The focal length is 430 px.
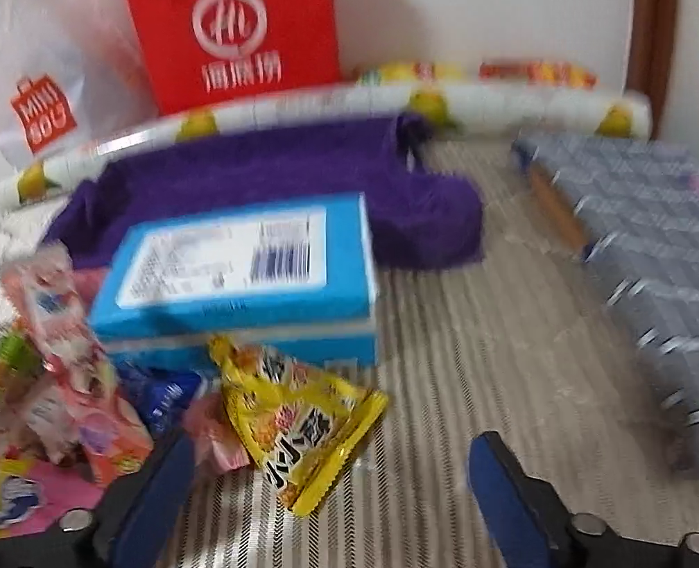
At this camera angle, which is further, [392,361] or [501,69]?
[501,69]

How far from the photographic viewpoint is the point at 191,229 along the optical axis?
24.9cm

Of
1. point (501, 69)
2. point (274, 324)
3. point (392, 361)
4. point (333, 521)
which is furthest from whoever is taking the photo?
point (501, 69)

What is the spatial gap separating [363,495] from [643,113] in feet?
1.771

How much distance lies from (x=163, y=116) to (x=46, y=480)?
0.466 m

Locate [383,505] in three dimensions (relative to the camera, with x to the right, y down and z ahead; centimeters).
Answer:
(1.7, 10.0, 17.6)

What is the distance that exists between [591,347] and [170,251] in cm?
26.1

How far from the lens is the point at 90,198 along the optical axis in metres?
0.368

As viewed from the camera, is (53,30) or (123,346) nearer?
(123,346)

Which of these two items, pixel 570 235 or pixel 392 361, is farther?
pixel 570 235

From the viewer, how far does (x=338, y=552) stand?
0.526ft

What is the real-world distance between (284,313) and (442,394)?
9.3 cm

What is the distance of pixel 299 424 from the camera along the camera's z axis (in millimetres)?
174

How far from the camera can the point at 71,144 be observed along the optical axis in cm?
44.3

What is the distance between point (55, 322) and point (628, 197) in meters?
0.402

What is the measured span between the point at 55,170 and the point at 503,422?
0.551 m

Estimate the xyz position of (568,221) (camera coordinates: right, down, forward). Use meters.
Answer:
(0.174, -0.053, 0.308)

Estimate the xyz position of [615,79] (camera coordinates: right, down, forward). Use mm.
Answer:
(432, -342, 539)

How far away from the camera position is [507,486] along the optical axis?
0.083 m

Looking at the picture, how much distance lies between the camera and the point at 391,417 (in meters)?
0.210

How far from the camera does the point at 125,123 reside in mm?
467

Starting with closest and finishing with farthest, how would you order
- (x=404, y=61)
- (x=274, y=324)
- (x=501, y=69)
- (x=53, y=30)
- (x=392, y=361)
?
(x=274, y=324) → (x=392, y=361) → (x=53, y=30) → (x=501, y=69) → (x=404, y=61)

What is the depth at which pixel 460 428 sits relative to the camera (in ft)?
0.662
